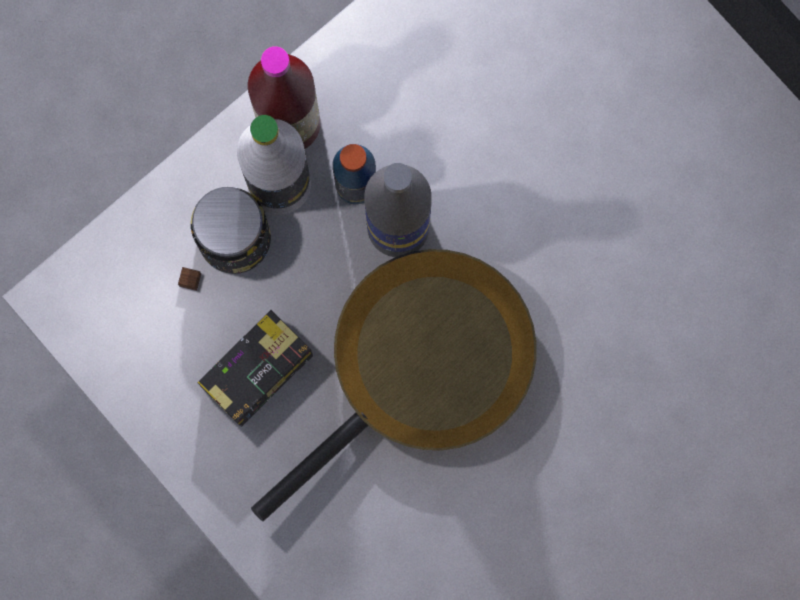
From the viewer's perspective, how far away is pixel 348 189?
2519mm

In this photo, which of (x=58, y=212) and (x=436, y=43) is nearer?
(x=436, y=43)

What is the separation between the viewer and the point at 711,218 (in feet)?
8.543

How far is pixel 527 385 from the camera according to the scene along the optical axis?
252.9 cm

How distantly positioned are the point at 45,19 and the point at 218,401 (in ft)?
3.926

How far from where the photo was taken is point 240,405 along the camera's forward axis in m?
2.500

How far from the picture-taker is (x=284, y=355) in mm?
2509

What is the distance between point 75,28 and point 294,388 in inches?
44.64

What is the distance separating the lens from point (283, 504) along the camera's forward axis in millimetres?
2554

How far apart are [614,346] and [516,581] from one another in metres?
0.305

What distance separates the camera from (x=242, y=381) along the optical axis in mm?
2504

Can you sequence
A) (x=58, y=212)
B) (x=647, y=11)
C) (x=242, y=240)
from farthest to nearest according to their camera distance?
1. (x=58, y=212)
2. (x=647, y=11)
3. (x=242, y=240)

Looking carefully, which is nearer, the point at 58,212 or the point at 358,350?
the point at 358,350

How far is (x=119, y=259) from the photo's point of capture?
2598 mm

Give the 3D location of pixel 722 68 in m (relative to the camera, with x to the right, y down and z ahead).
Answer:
(0.395, -0.284, 2.631)

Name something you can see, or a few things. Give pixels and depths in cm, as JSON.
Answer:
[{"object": "box", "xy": [255, 368], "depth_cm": 250.6}]

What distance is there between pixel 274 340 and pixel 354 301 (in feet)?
0.364

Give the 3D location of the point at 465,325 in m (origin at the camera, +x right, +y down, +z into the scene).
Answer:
(0.079, 0.031, 2.581)
